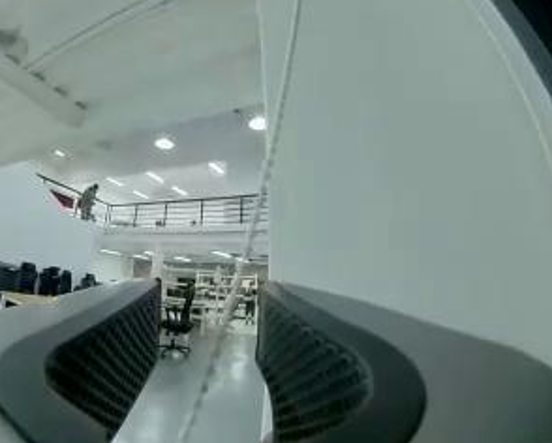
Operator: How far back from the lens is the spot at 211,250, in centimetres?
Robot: Its depth is about 474.8 cm.
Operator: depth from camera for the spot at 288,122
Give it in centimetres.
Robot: 22.3 cm or so.
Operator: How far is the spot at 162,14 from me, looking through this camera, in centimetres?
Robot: That's 112.0 cm.
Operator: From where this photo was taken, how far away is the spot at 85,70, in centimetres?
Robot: Around 143.4 cm.
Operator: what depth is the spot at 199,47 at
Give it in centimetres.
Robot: 139.2 cm or so.
